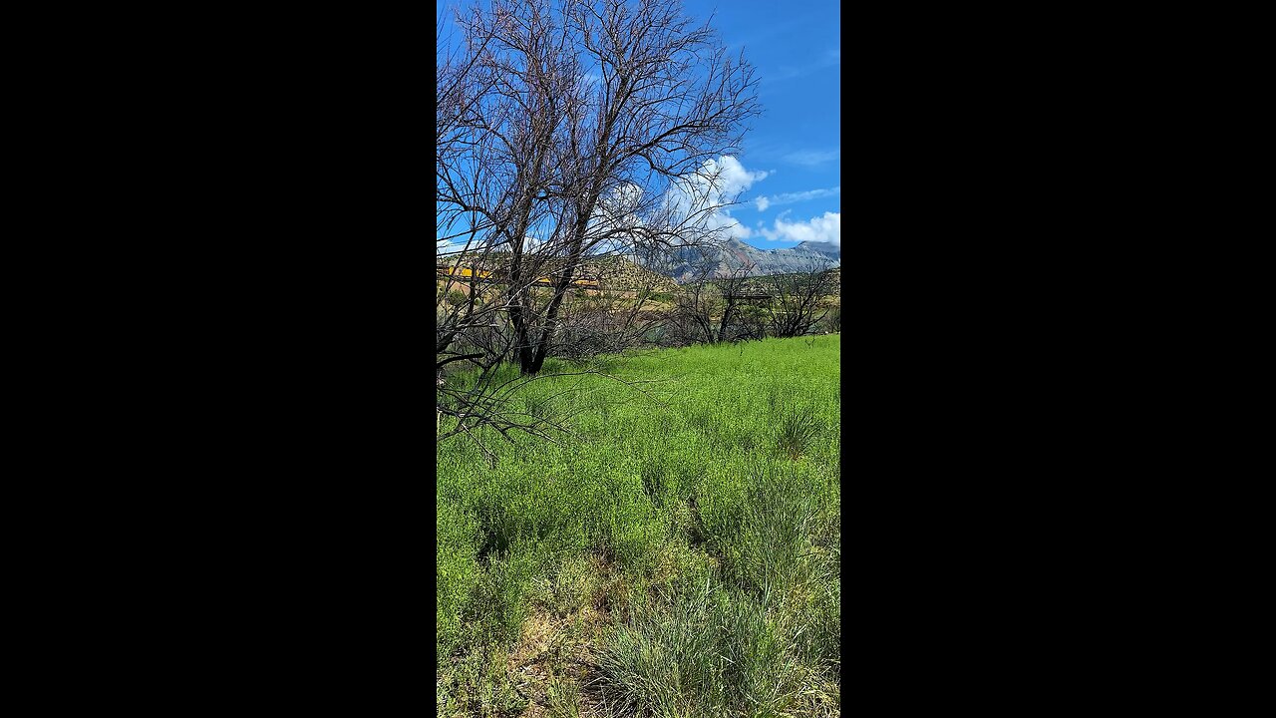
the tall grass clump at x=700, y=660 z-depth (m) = 2.72
